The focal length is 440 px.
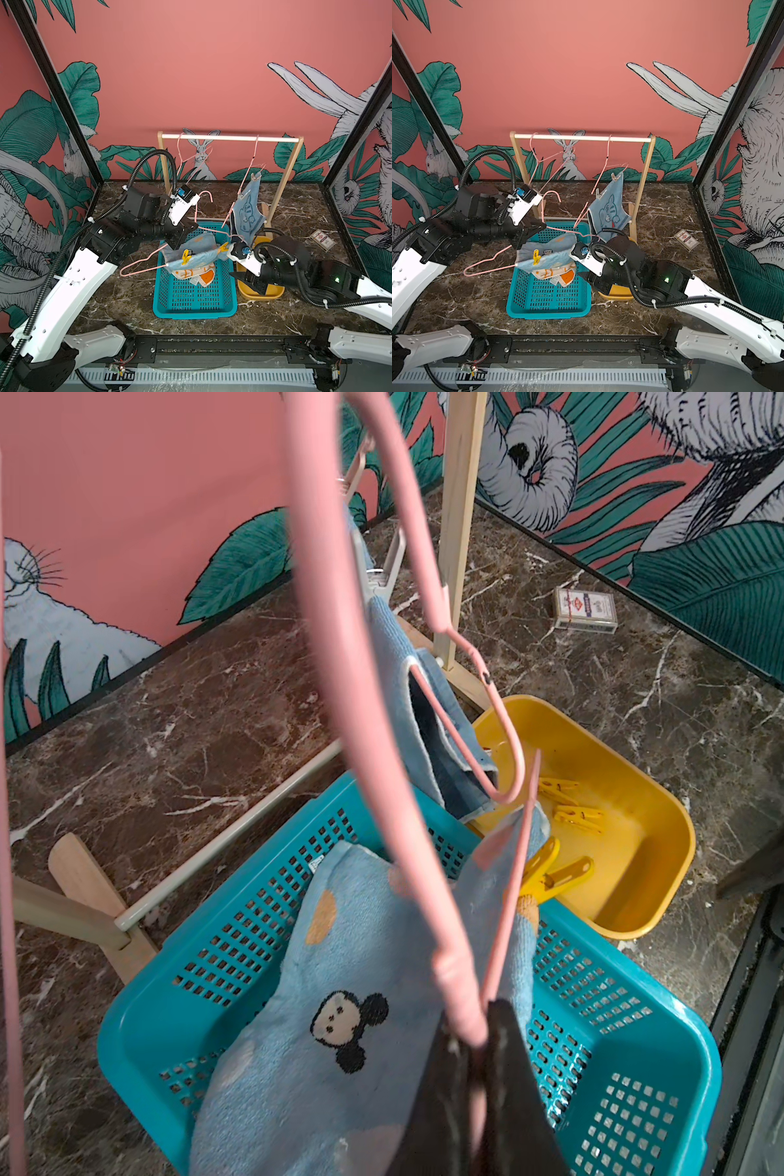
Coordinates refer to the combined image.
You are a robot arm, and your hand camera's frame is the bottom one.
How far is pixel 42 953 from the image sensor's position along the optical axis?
0.45 metres

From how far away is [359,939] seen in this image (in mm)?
376

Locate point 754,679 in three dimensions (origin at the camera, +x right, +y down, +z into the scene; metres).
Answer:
(0.515, -0.139, 0.541)

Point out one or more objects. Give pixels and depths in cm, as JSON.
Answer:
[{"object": "small box", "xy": [583, 609], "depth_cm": 58.1}]

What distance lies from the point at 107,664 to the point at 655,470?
2.515 feet

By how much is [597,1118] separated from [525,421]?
0.86 meters

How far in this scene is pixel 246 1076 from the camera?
12.75 inches

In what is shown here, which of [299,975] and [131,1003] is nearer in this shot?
[131,1003]

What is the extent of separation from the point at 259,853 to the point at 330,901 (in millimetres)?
70

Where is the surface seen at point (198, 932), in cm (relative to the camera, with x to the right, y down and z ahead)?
(-13.0, 9.6, 33.7)

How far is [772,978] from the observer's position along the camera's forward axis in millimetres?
380

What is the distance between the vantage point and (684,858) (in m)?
0.38

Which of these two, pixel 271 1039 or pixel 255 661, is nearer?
pixel 271 1039

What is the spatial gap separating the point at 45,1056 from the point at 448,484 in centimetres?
55.0

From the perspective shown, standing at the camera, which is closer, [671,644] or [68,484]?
[68,484]

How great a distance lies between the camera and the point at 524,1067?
0.07 meters

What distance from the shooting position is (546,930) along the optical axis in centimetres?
33.3

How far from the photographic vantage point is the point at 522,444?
690mm
